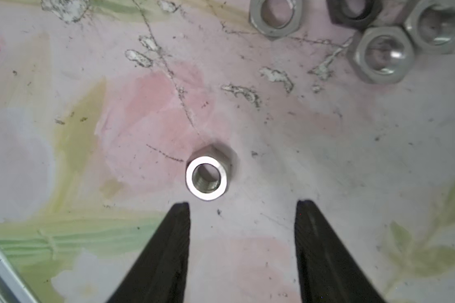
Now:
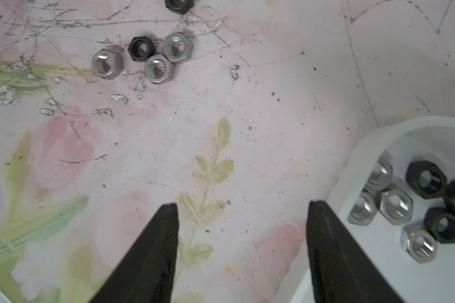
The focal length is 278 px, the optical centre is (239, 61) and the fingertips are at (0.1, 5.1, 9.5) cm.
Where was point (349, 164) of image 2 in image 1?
out of view
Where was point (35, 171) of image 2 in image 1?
[106, 150]
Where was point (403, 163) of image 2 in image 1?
out of view
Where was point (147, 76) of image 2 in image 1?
[354, 60]
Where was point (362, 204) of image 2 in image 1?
out of view
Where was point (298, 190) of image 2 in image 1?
out of view
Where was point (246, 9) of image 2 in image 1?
out of view
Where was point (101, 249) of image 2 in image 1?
[194, 300]
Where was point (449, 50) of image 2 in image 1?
out of view
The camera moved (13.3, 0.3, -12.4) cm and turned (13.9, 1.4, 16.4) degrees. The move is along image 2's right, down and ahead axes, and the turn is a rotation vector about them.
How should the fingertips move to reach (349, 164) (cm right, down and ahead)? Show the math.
In image 1: out of view, so can't triangulate
Depth ≈ 22.4 cm
Right of the camera ≈ 8.9 cm
Down from the camera ≈ 7.7 cm
Offset = (right, down, depth) - fingertips = (8.9, 7.7, 22.4) - (0.1, 5.1, 9.5) = (8.8, 2.6, 12.9) cm
Between the fingers? no
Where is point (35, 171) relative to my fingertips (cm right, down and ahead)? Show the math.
In image 1: (106, 150)
Lens distortion: small
With the camera's turn undone = (106, 150) rotated by (-13.9, -1.4, -16.4) degrees = (124, 276)
Shift in y = 276 - 171 = 105 px
Pixels from centre = 276 - 61 = 215 px
Depth = (focal length × move down - pixels from centre × move ahead) / shift = (278 × 0.3 - 215 × (-12.4)) / 105 = (83.4 - (-2666)) / 105 = 2749.4 / 105 = 26.2 cm
Right of the camera ≈ -19.3 cm
Down from the camera ≈ 9.7 cm
Offset = (right, down, depth) - fingertips = (-19.3, 9.7, 26.2) - (0.1, 5.1, 9.5) = (-19.4, 4.6, 16.7) cm
Between the fingers? no
